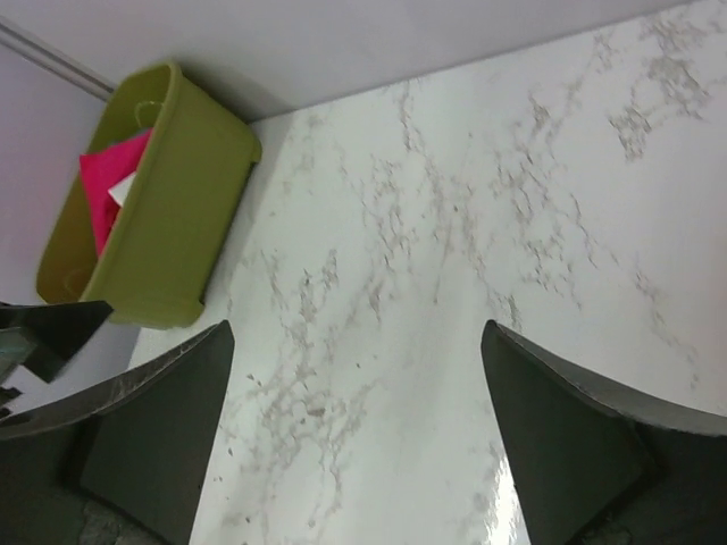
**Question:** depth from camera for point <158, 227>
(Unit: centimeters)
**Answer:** Roughly 58.6cm.

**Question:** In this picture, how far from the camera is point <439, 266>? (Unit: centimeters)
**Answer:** Roughly 43.0cm.

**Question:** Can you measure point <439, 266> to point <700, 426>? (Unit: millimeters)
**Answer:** Roughly 364mm.

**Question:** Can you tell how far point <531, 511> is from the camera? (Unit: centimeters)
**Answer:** Roughly 11.0cm.

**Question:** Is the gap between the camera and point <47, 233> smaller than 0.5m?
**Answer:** No.

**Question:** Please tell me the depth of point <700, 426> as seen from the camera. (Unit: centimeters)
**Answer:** Roughly 6.8cm.

